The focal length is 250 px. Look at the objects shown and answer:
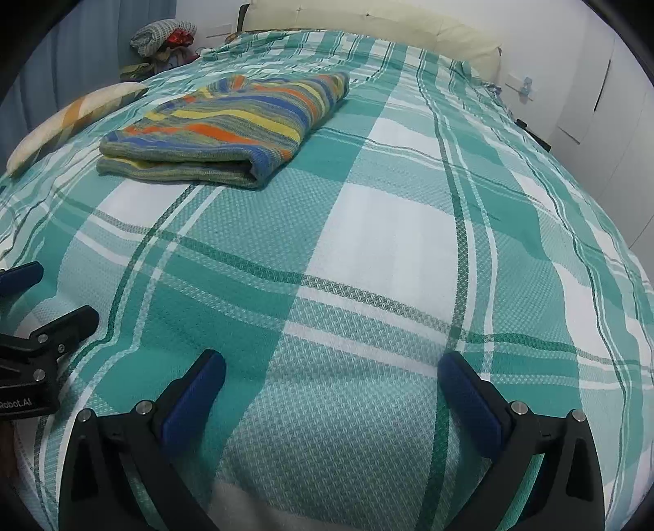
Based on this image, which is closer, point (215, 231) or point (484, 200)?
point (215, 231)

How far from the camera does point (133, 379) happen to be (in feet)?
0.22

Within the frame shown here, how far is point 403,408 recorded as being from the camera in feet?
0.25

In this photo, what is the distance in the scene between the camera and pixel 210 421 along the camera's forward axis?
6.9 centimetres

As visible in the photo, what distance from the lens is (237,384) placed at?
77mm

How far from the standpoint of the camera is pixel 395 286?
10.5 centimetres

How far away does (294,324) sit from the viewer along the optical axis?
3.49 inches

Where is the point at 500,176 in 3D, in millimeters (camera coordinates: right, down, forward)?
(184, -112, 210)

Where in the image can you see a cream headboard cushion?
(368,24)

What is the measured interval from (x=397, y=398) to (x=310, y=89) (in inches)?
9.85

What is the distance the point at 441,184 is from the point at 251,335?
168 mm

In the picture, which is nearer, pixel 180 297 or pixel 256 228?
pixel 180 297

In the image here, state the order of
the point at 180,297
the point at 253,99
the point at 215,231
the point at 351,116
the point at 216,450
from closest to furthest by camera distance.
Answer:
the point at 216,450, the point at 180,297, the point at 215,231, the point at 253,99, the point at 351,116

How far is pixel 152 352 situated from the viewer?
0.08 meters

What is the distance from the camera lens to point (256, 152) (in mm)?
128

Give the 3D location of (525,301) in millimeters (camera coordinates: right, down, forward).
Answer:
(109, 11, 110)

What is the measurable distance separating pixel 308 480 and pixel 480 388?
63mm

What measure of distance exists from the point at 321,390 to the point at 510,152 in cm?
44.9
